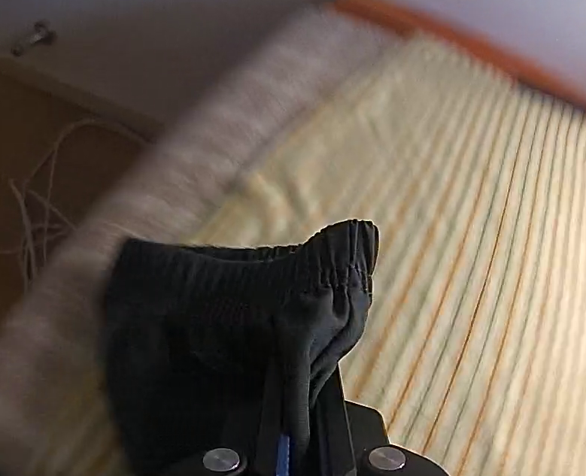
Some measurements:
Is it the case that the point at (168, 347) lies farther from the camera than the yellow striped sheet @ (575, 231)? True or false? False
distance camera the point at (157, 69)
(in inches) Approximately 23.7 inches
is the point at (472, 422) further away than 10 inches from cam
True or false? False
